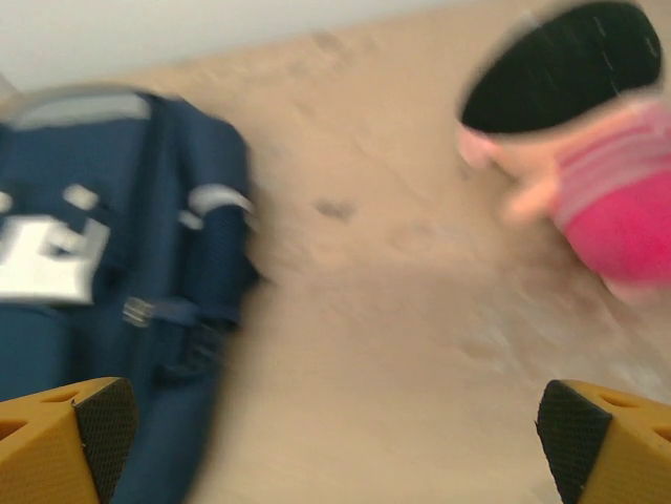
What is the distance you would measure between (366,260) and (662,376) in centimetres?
17.3

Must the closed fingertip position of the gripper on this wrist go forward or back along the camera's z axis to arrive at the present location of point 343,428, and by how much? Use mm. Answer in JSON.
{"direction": "forward", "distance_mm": 133}

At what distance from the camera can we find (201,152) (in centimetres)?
29.5

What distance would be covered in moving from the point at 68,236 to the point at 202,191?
0.287 feet

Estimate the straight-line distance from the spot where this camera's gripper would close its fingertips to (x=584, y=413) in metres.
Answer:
0.050

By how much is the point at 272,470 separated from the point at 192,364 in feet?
0.236

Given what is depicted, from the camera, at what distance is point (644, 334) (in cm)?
22.0

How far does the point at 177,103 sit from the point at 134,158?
66 millimetres

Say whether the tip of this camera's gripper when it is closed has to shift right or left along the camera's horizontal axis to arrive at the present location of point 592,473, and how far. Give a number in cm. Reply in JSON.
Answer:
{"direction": "right", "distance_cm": 4.7}

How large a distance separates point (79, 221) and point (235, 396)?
151 millimetres

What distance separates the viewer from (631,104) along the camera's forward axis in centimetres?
22.1

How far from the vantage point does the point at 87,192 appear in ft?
0.920

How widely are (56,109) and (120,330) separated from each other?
21.8cm

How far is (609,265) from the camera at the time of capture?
220 mm

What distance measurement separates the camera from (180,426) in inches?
8.47

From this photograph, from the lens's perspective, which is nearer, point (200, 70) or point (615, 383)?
point (615, 383)

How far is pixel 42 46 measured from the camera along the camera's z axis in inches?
22.14

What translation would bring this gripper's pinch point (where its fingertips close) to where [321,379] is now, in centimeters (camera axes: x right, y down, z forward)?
(-0.8, 4.3, 15.1)

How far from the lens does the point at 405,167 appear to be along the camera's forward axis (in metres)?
0.326

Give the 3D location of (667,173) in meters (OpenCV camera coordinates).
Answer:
(0.159, -0.036, 0.195)

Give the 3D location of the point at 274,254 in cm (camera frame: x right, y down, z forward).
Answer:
(-4.3, 0.4, 30.5)

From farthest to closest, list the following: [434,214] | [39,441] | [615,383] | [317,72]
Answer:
1. [317,72]
2. [434,214]
3. [615,383]
4. [39,441]

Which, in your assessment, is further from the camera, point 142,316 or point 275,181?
point 275,181

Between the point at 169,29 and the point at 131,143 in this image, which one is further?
the point at 169,29

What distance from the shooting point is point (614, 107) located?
0.222m

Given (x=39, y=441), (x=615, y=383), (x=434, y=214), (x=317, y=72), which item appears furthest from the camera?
(x=317, y=72)

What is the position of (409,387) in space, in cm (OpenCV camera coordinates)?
(4.3, 7.8, 23.2)
